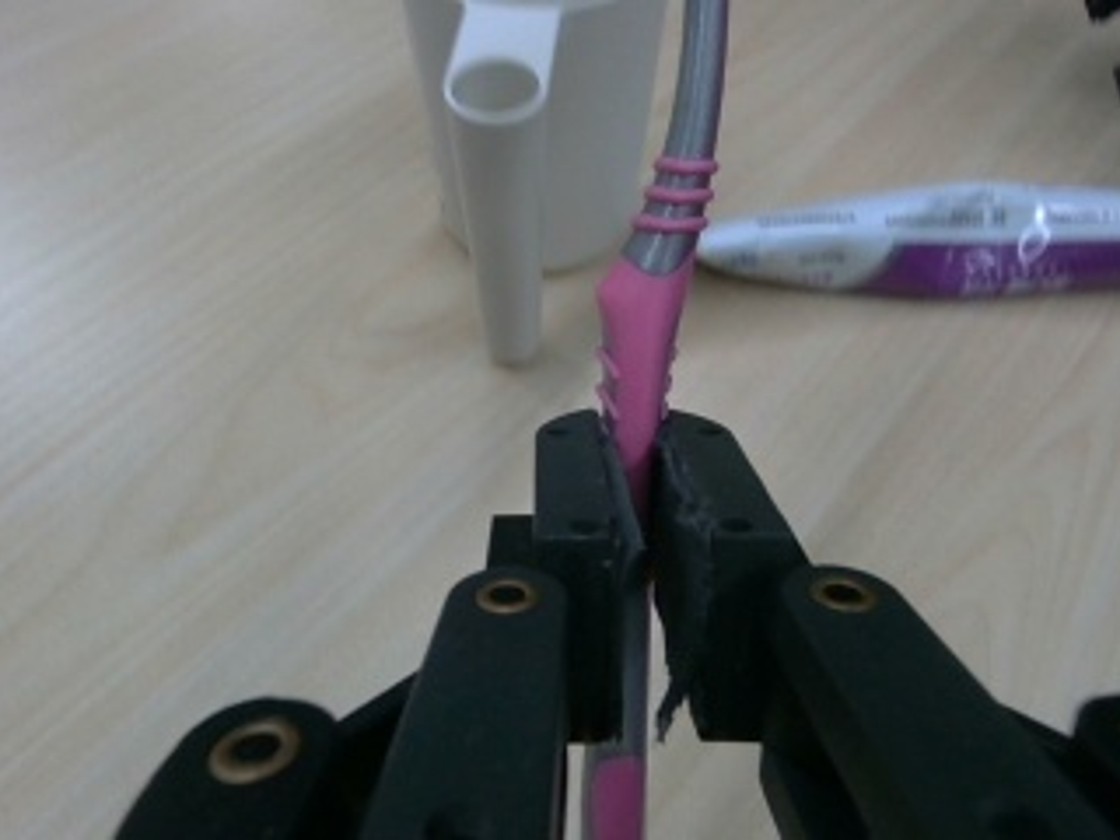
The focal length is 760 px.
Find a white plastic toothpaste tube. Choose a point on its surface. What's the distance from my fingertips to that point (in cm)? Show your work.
Where the fingertips would meet: at (632, 470), depth ≈ 11.4 cm
White plastic toothpaste tube: at (950, 239), depth ≈ 25.1 cm
Forward = object depth − fingertip depth = 25.1 − 11.4 = 13.7 cm
Right of the fingertips ≈ 11.8 cm
Down from the fingertips ≈ -6.8 cm
Total distance = √(forward² + right² + down²) = √(13.7² + 11.8² + (-6.8)²) = 19.3 cm
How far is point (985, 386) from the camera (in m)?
0.247
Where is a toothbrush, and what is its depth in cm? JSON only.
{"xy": [645, 281], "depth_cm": 9.2}
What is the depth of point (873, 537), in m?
0.218
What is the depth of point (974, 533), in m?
0.219
